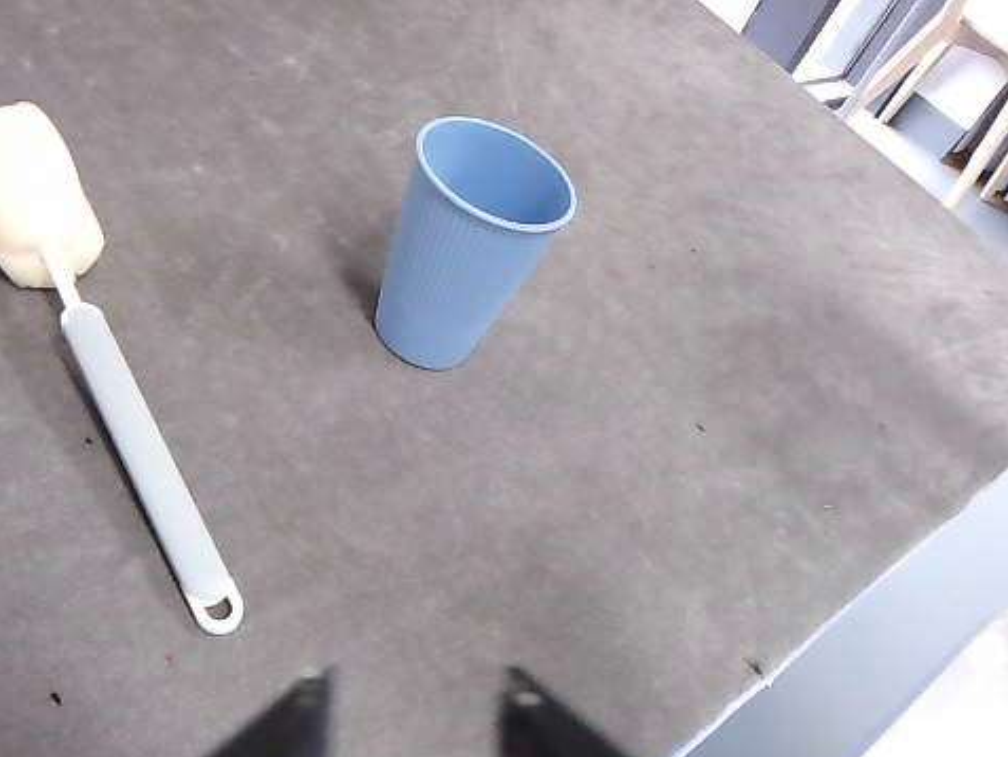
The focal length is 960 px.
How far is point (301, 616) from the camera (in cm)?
40.0
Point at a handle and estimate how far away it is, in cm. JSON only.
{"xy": [212, 595], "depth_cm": 38.3}
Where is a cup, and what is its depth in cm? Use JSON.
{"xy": [459, 261], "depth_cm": 45.4}
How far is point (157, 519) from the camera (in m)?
0.390
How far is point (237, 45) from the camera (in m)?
0.664
